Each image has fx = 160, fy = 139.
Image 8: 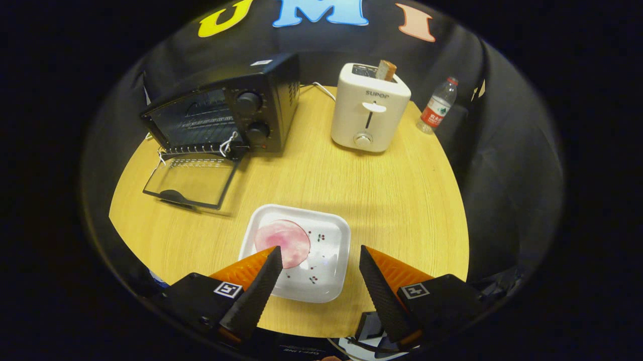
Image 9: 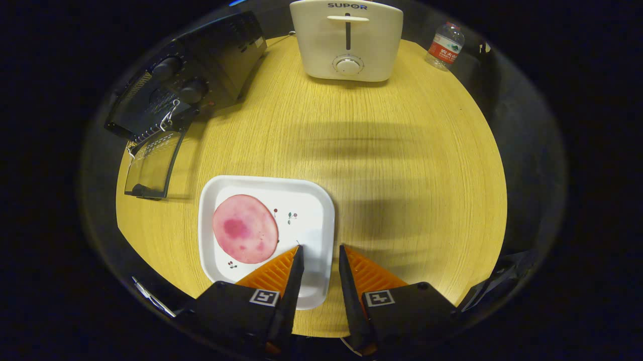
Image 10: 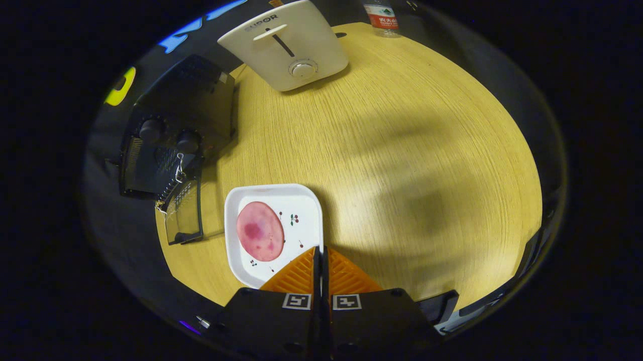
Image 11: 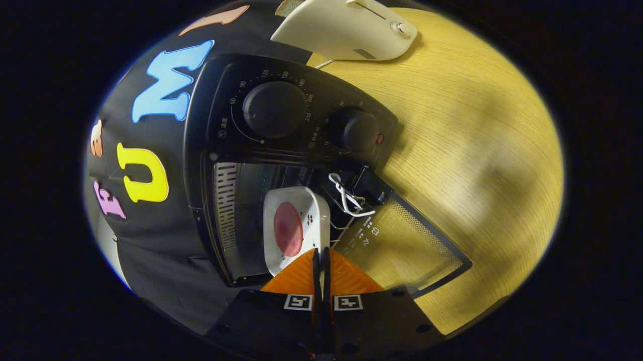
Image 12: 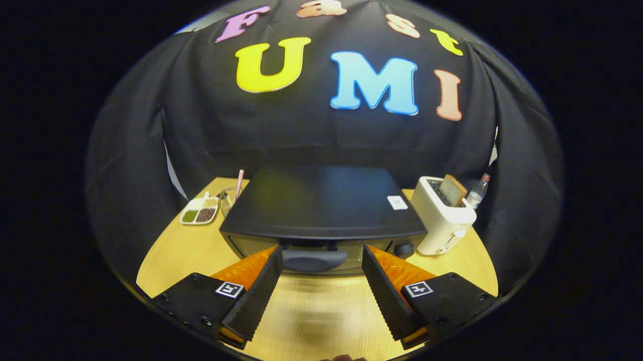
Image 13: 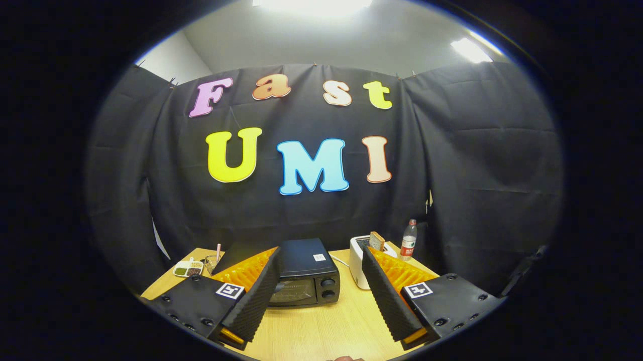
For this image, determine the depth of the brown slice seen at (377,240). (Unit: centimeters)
approx. 46.9 centimetres
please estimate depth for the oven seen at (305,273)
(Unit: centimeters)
approx. 30.9 centimetres
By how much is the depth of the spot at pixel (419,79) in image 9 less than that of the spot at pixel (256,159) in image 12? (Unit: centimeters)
47.2 centimetres
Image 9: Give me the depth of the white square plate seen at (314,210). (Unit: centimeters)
approx. 14.3 centimetres
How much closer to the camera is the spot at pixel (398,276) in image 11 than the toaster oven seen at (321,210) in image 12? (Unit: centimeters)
9.8 centimetres
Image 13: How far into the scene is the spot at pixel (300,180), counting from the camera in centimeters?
approx. 75.5 centimetres
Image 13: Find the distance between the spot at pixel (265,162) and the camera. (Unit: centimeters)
approx. 71.8 centimetres
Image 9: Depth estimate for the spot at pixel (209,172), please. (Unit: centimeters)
approx. 16.3 centimetres
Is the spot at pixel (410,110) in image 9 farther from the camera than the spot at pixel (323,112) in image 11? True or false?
true
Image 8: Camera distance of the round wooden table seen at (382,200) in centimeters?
approx. 25.0 centimetres
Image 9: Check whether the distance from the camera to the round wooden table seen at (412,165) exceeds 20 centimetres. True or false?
false
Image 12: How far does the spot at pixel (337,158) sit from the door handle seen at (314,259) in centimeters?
approx. 53.3 centimetres
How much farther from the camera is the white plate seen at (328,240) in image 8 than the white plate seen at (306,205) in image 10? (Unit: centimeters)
4.2 centimetres
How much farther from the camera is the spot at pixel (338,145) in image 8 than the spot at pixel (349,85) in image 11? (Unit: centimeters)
22.4 centimetres
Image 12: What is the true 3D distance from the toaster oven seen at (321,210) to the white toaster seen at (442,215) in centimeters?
approx. 25.2 centimetres
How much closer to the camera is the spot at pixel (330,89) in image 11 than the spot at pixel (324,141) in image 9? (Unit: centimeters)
5.8 centimetres
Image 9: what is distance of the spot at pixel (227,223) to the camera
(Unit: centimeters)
approx. 14.5 centimetres
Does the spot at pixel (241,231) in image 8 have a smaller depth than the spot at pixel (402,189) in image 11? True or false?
false
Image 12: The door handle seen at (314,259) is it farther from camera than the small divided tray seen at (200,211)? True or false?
false
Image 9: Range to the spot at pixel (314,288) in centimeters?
approx. 12.6 centimetres
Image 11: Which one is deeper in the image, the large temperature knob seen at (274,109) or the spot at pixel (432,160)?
the spot at pixel (432,160)
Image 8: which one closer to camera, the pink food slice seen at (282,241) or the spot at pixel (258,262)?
the spot at pixel (258,262)
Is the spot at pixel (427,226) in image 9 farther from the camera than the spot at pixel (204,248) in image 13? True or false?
false
